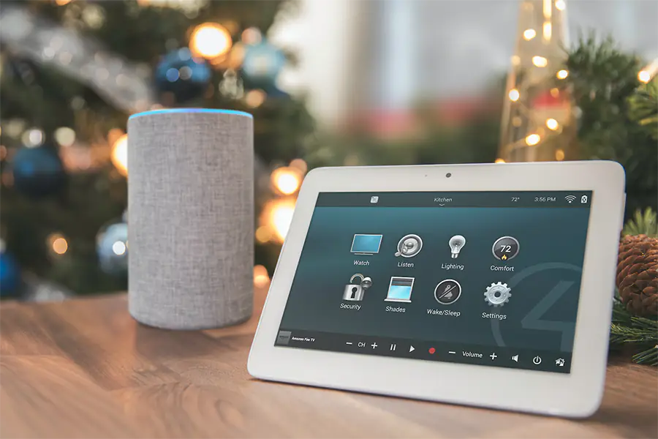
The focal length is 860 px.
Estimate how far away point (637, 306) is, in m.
0.510
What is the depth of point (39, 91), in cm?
118.5
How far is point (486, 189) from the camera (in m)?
0.504
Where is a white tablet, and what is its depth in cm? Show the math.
Position in the image: (449, 284)
Endpoints: (268, 298), (613, 272)
Size in pixels = √((613 - 268)² + (298 - 272)²) = 346 px
True size ≈ 19.3 cm
Distance from the camera = focal length × true size / size in pixels = 860 × 19.3 / 346 = 48.0 cm
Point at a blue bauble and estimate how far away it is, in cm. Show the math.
Position in the image: (183, 75)
Endpoints: (156, 70), (210, 80)
Size in pixels = √((210 - 156)² + (80 - 70)²) = 55 px
True size ≈ 6.8 cm
Distance from the camera = focal length × true size / size in pixels = 860 × 6.8 / 55 = 106.3 cm
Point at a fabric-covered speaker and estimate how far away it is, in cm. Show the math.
Position in the image: (191, 218)
Endpoints: (191, 110), (191, 328)
Size in pixels = 328 - 110 = 218 px
True size ≈ 14.7 cm
Distance from the camera = focal length × true size / size in pixels = 860 × 14.7 / 218 = 58.0 cm
